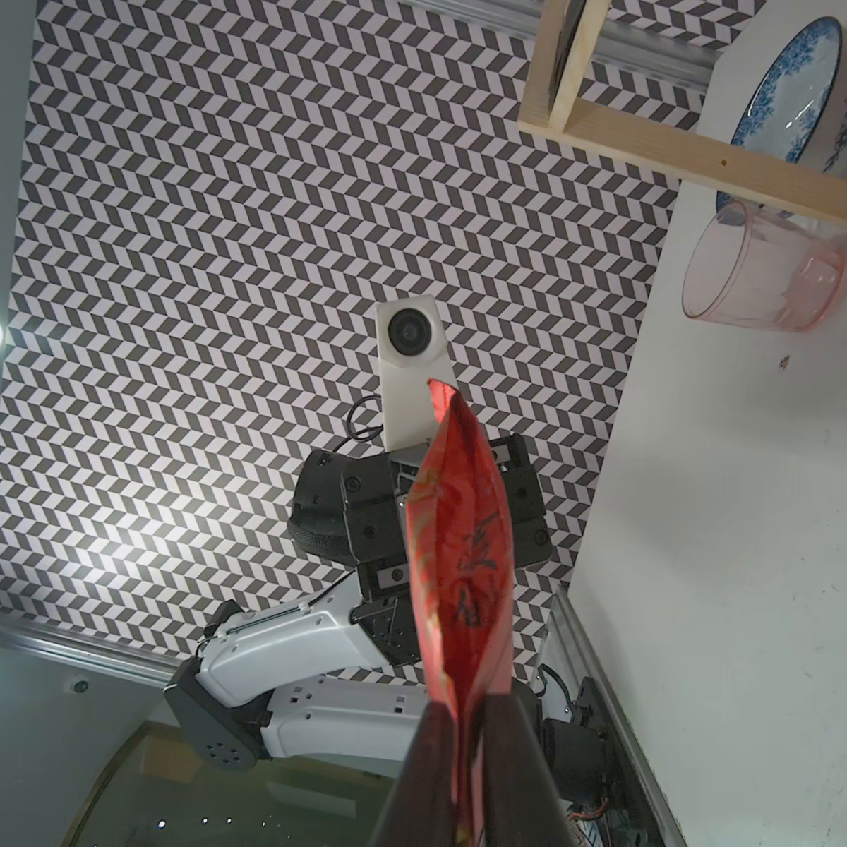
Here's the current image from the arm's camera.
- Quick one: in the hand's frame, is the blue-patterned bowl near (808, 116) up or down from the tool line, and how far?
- 126mm up.
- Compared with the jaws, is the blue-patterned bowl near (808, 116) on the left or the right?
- Right.
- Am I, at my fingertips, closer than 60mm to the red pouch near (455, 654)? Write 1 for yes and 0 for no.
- 1
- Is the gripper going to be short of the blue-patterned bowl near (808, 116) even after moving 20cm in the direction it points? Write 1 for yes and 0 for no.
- 1
